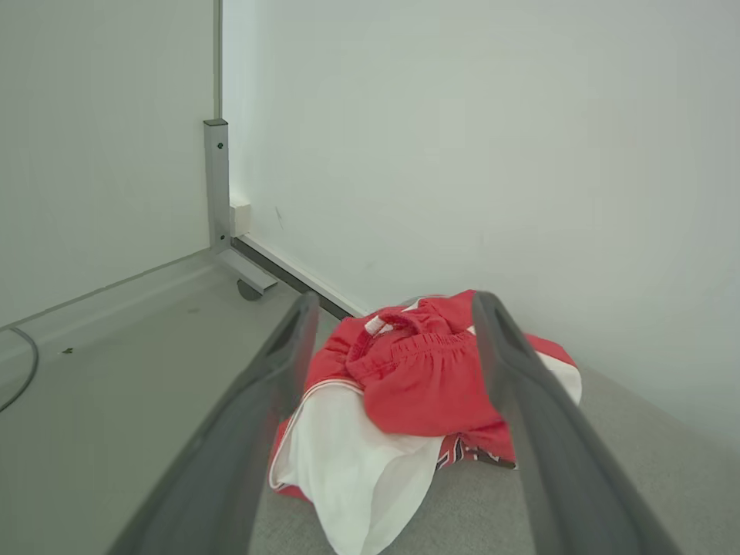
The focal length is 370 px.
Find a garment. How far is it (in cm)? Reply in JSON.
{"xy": [395, 417], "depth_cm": 27.6}
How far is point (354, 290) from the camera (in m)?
0.844
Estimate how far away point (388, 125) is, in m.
0.642
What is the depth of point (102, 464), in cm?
55.8
